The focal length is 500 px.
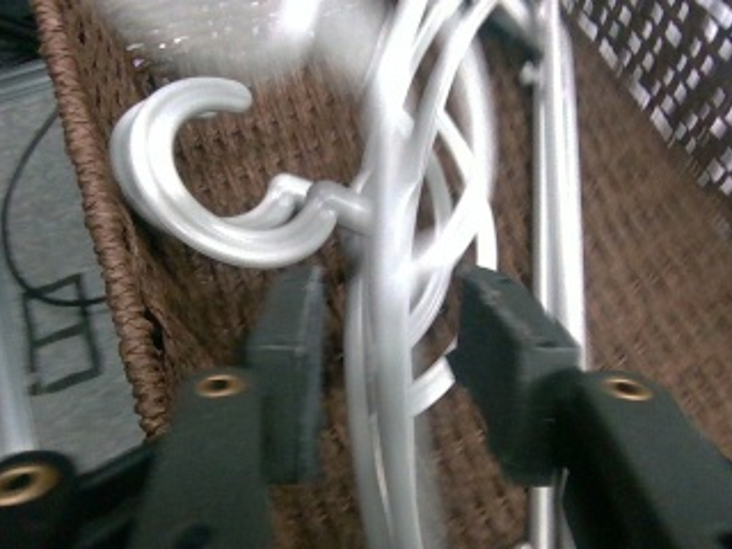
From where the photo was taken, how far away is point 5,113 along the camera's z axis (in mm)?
1062

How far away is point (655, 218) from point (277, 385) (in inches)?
9.56

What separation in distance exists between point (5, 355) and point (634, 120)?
1.038m

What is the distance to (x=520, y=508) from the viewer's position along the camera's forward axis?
0.208 m

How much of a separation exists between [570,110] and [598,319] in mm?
115

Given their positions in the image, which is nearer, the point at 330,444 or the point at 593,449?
the point at 593,449

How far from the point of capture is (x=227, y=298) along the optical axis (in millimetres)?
232

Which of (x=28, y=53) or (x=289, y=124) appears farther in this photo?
(x=28, y=53)

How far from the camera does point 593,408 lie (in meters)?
0.067

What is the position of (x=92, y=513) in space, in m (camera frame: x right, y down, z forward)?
(-0.035, 0.031, 0.062)

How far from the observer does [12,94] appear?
42.51 inches

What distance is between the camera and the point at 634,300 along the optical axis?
0.788 feet

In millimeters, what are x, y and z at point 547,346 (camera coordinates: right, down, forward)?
(28, 11, 78)

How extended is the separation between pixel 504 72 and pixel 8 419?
979 millimetres

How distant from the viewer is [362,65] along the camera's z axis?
27.7cm

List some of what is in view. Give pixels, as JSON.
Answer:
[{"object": "hanger", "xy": [207, 229]}]

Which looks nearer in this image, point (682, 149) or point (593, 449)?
point (593, 449)

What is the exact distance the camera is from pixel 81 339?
895 millimetres
